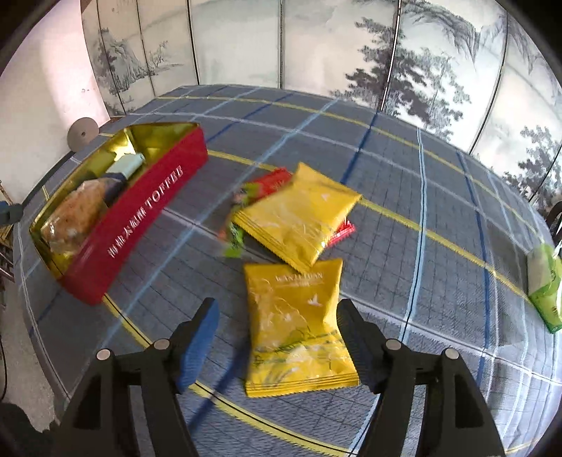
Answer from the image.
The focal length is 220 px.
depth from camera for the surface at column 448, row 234 19.0 cm
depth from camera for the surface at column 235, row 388 11.6 cm
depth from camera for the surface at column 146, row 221 18.6 cm
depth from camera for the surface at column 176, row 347 7.1 cm
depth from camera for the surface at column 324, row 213 16.4 cm
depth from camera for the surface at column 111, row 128 38.9 cm
